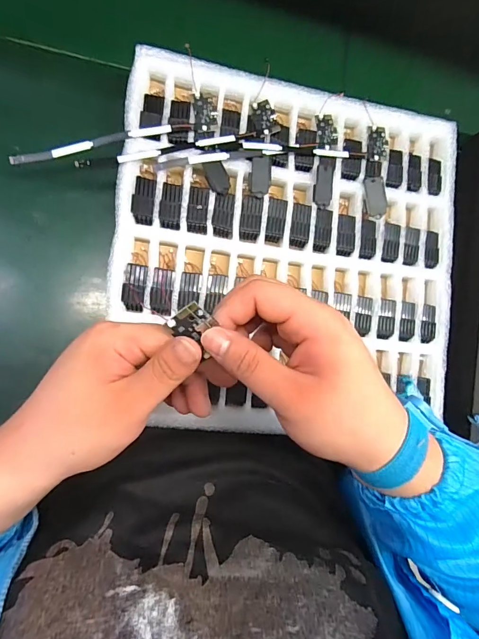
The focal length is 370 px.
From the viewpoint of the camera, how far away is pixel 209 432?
33.9cm

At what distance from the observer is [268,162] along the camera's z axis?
14.01 inches

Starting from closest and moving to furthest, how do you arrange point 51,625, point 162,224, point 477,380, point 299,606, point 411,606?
1. point 51,625
2. point 299,606
3. point 411,606
4. point 162,224
5. point 477,380

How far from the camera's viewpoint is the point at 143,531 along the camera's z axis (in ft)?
0.810

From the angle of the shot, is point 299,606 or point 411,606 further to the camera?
point 411,606

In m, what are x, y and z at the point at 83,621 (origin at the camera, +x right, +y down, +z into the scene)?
(-0.080, 0.154, 0.190)

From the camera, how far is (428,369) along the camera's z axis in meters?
0.391

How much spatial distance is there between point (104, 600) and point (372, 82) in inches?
22.85

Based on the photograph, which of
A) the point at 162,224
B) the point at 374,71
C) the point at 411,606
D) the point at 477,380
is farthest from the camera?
the point at 374,71

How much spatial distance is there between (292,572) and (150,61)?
1.382 ft

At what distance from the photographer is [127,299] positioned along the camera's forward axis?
1.081ft

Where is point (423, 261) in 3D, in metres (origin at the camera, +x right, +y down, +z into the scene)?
(0.191, -0.060, 0.388)

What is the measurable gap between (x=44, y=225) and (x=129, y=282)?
0.119 m

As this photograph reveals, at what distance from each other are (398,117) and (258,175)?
17.1 cm

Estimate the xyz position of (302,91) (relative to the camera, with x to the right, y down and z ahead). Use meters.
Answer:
(0.063, -0.229, 0.376)

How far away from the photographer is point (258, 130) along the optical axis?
0.359 meters

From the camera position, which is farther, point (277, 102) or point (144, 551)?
point (277, 102)

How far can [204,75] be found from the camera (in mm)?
351

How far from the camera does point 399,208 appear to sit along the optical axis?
39.4cm

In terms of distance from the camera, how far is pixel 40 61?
35.8 centimetres

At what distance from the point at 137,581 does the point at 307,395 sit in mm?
146

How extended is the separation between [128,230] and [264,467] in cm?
23.8

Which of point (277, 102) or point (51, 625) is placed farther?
point (277, 102)
